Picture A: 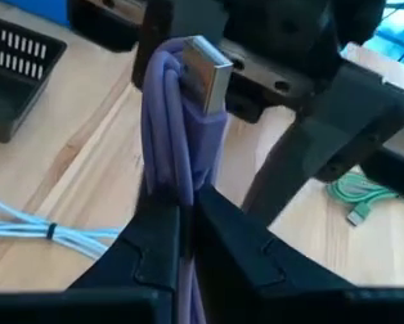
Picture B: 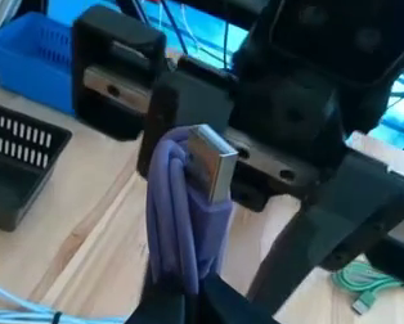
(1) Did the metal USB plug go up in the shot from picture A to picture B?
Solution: no
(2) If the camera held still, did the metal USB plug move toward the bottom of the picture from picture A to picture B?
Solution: yes
